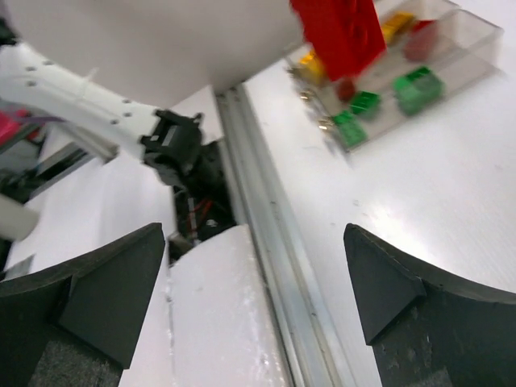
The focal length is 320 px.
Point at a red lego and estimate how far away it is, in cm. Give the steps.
Location: (343, 31)
Edges: (310, 42), (377, 20)
Size in pixels = √((377 − 310)² + (42 − 20)²) = 71 px
Actual size ≈ 3.4 cm
Depth = focal length × actual size / size in pixels = 320 × 3.4 / 71 = 15.3 cm
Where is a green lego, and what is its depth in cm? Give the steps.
Location: (351, 132)
Edges: (340, 134), (358, 123)
Size in pixels = √((358 − 340)² + (134 − 123)²) = 21 px
Actual size ≈ 2.7 cm
Depth = focal length × actual size / size in pixels = 320 × 2.7 / 21 = 41.1 cm
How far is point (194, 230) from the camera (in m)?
0.50
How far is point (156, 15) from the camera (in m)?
0.59
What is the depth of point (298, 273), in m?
0.40
